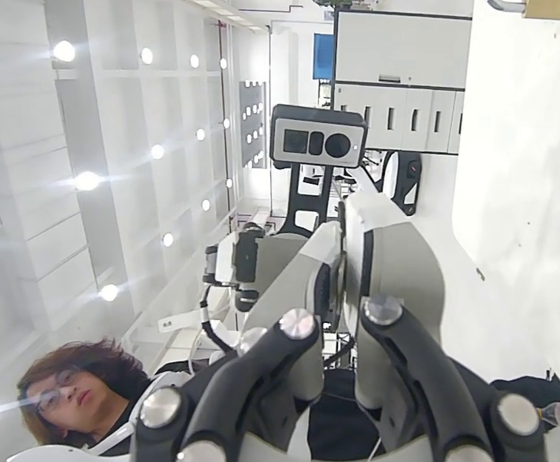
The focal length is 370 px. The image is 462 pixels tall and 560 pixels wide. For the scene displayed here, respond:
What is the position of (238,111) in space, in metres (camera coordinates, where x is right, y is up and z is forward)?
(-0.634, 1.869, 5.801)

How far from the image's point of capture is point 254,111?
18.879 ft

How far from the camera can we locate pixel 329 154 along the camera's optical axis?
252mm

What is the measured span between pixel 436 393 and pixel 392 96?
6.310ft

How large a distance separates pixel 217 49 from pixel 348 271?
244.66 inches

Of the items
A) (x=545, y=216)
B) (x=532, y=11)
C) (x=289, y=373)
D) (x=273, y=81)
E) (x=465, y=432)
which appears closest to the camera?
(x=465, y=432)

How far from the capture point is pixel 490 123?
14.49 inches

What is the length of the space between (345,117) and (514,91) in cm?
18.8

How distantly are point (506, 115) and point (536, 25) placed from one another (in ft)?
0.267

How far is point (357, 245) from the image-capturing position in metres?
0.103

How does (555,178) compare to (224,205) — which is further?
(224,205)

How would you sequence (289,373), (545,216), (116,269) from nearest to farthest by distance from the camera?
(289,373) → (545,216) → (116,269)

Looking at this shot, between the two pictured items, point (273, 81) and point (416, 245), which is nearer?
point (416, 245)

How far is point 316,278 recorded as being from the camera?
0.342 ft

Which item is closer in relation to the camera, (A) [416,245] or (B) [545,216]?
(A) [416,245]

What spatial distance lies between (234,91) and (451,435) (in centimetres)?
610.5

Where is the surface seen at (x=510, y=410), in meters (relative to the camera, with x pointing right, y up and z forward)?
(0.045, -0.035, 0.067)

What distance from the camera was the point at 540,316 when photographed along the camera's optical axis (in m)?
0.271

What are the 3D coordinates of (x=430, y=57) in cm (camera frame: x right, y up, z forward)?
(72.2, 83.4, 166.5)

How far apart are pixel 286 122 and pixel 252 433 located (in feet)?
0.691

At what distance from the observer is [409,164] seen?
2.862 meters

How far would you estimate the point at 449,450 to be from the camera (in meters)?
0.058

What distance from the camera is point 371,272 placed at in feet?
0.317
